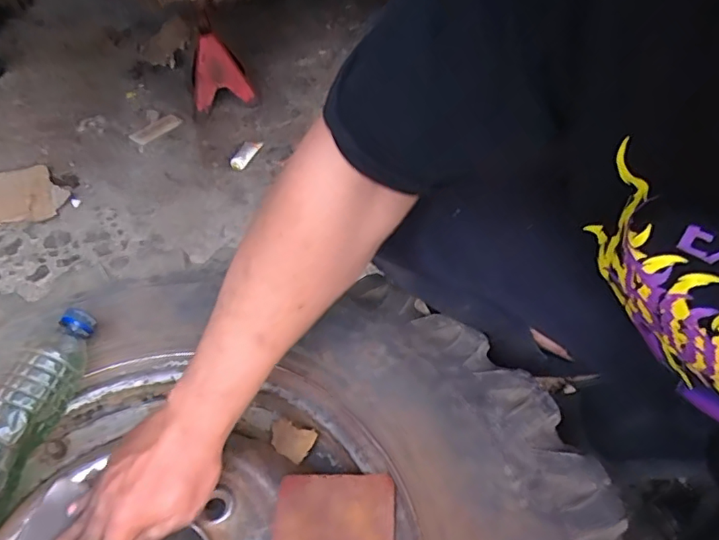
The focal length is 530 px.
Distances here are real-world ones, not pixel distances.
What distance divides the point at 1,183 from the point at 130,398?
723mm

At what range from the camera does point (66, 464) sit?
0.500m

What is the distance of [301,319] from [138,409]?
0.267m

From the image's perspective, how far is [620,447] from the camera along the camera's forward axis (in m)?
0.549

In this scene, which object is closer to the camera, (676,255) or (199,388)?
(676,255)

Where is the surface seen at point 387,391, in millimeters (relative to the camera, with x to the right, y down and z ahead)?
(25, 112, 481)

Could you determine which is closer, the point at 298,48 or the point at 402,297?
the point at 402,297

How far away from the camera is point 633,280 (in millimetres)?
275

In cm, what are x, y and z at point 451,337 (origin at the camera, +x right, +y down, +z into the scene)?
(9.3, 7.0, 53.9)

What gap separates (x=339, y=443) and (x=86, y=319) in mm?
276

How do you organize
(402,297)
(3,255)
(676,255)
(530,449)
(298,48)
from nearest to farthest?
(676,255) < (530,449) < (402,297) < (3,255) < (298,48)

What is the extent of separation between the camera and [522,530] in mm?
385

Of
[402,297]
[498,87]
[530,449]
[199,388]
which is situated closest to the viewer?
[498,87]

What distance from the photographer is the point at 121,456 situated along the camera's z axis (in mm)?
407

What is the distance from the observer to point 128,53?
56.25 inches

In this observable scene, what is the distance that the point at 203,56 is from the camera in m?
1.170

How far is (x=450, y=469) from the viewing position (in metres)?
0.426

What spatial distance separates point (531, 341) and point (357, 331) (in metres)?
0.169

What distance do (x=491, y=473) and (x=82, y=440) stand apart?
40.1 cm

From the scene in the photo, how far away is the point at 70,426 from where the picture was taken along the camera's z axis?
0.513 m

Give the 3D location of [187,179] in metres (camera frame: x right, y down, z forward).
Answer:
(-0.361, -0.187, 1.096)

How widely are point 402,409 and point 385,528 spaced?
99 mm

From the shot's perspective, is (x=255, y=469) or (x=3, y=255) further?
(x=3, y=255)
